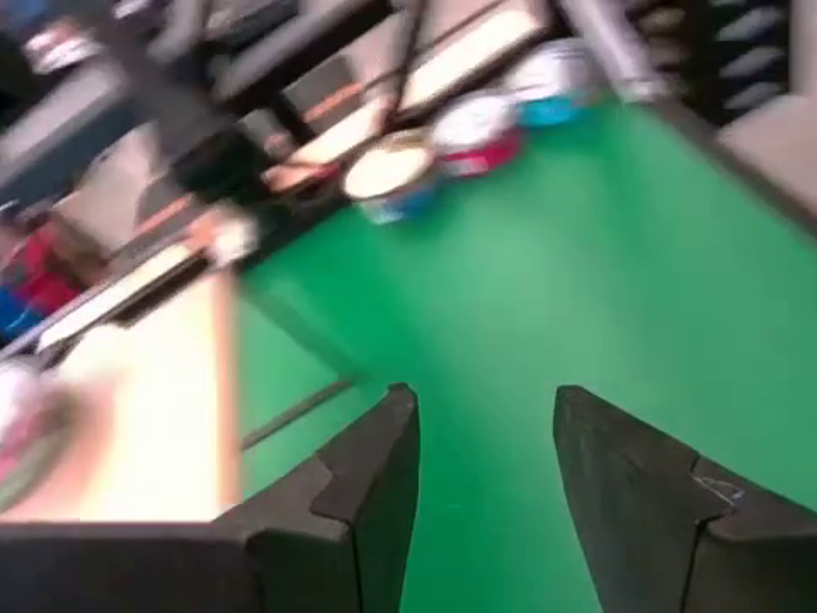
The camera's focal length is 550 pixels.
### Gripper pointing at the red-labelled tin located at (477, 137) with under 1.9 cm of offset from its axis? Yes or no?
No

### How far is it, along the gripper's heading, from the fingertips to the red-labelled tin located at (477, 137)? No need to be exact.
42 cm

